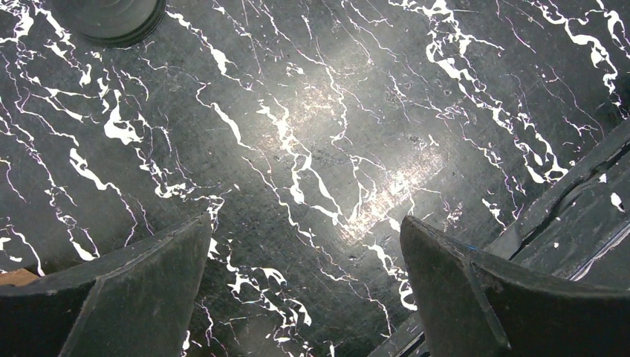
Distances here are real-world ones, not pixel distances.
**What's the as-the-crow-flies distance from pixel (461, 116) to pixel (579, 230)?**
Around 7.7 inches, point to point.

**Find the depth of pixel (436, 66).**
Approximately 14.0 inches.

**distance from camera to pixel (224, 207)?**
The camera is 13.2 inches from pixel (224, 207).

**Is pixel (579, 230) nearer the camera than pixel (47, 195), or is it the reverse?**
Pixel (47, 195) is the nearer one.

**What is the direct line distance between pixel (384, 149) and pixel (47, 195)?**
That's roughly 13.8 inches.

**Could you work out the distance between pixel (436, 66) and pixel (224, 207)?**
Somewhere around 10.9 inches.

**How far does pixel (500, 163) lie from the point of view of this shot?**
It's roughly 14.2 inches from the lens.

